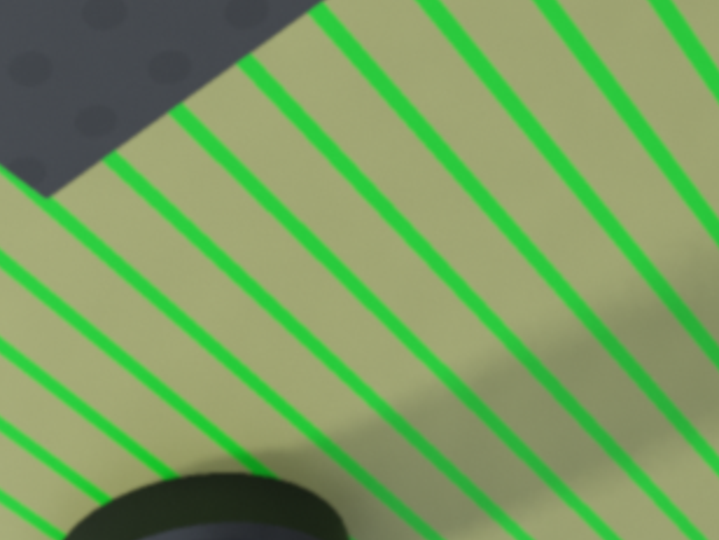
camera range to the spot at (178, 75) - 16.4 inches
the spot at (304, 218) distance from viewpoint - 18.1 inches
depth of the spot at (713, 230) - 19.3 inches
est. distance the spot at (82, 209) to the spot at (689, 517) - 9.2 inches
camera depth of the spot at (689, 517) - 23.0 inches
